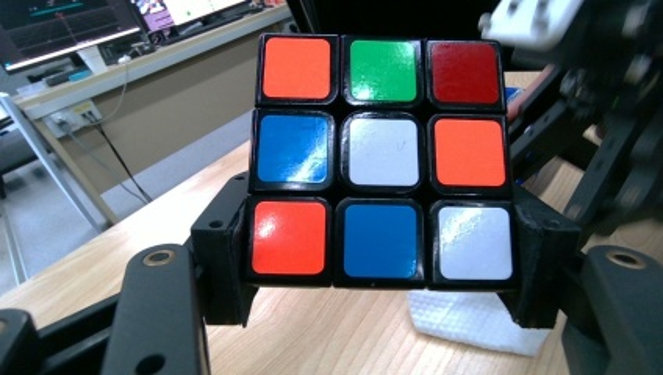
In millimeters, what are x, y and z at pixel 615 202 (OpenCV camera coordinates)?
(117, 6, 139)

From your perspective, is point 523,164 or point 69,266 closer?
point 523,164

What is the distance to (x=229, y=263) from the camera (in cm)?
7.3

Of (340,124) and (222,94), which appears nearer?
(340,124)

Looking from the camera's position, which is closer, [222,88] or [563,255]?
[563,255]

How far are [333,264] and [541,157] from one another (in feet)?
0.541

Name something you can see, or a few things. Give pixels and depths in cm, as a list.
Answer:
- wipe (469, 321): 19.4 cm

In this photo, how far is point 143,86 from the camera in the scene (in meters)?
1.388

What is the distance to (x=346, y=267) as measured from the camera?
0.078 m

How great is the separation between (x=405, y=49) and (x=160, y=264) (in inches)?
2.98

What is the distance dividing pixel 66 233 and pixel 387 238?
2.372m

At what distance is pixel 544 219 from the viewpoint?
0.073m

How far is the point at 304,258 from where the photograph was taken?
78 millimetres

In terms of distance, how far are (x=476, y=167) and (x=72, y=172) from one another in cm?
158.6

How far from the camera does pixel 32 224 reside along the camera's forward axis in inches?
84.39

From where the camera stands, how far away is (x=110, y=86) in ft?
4.247

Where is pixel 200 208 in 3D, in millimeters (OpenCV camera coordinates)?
(-154, 25, 401)

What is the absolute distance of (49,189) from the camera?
2618 millimetres
